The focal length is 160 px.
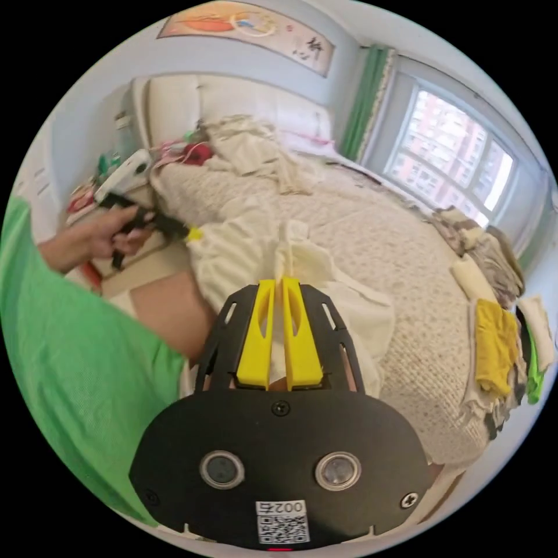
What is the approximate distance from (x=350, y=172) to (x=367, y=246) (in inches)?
44.97

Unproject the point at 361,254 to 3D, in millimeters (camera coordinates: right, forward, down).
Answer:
(196, 369, -68)

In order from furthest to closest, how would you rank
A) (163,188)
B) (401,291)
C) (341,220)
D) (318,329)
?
(163,188)
(341,220)
(401,291)
(318,329)

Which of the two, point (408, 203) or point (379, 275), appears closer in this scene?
point (379, 275)

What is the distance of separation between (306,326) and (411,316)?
1.076ft

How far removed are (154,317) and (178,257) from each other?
1029 mm

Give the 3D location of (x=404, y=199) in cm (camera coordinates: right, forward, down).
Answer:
(94.9, 94.0, -63.3)

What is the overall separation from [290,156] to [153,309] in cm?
76.4

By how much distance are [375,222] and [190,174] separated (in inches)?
30.69

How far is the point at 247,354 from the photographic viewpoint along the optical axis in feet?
0.221

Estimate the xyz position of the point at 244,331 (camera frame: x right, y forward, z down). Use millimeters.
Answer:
(-18, 77, 24)

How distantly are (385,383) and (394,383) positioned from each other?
21 mm

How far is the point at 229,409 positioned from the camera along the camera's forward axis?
0.140 ft

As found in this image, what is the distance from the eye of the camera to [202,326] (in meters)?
0.268

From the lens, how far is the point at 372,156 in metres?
1.896

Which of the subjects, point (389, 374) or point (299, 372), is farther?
point (389, 374)

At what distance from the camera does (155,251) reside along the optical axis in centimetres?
106.1

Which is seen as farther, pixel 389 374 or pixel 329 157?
pixel 329 157

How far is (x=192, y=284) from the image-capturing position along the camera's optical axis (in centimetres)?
28.6

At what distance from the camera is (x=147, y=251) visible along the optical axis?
3.308 ft

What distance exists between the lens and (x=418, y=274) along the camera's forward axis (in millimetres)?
376

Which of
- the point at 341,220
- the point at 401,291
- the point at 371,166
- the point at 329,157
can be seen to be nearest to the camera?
the point at 401,291

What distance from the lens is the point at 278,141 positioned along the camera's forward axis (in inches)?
25.46
